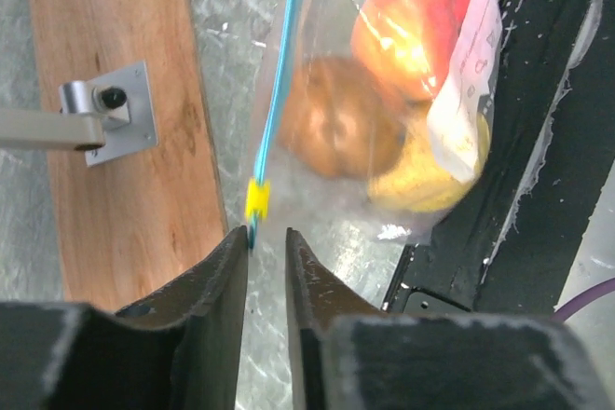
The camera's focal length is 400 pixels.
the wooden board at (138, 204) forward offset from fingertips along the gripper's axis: 19 cm
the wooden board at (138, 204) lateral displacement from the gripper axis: Left by 16 cm
